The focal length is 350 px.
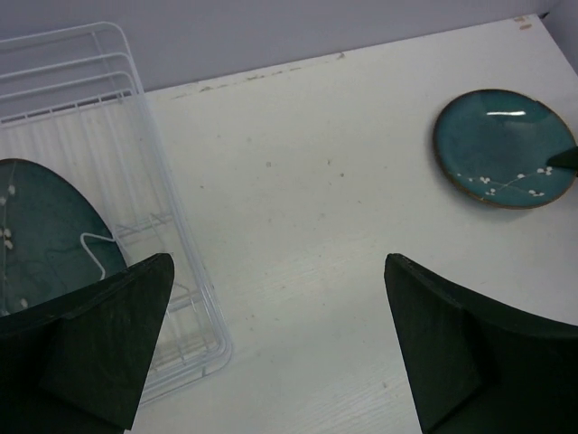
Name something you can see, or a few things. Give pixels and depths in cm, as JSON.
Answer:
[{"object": "rack", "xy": [90, 99], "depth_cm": 47.6}, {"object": "held plate", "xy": [500, 149], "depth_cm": 55.5}, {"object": "white table", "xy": [317, 226], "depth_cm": 48.3}]

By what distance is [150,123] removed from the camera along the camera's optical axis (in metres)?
0.487

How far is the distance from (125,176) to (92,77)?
132mm

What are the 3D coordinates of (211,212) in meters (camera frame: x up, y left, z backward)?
(0.012, 0.105, -0.465)

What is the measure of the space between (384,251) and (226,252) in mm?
214

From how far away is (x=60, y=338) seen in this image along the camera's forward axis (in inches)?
3.09

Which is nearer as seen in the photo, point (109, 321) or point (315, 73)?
point (109, 321)

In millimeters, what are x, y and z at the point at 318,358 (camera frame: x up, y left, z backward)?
(-167, -33, -432)

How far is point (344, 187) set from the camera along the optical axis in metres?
0.507

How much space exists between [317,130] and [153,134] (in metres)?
0.233

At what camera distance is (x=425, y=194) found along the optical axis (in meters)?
0.525

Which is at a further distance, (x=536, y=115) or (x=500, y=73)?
(x=500, y=73)

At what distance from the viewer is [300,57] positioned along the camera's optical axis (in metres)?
0.557

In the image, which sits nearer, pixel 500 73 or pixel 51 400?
pixel 51 400

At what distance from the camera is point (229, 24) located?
1.483 feet

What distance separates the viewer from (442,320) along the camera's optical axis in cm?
9.4

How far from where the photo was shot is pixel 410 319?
11.9 centimetres

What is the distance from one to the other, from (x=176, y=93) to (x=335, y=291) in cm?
35.8
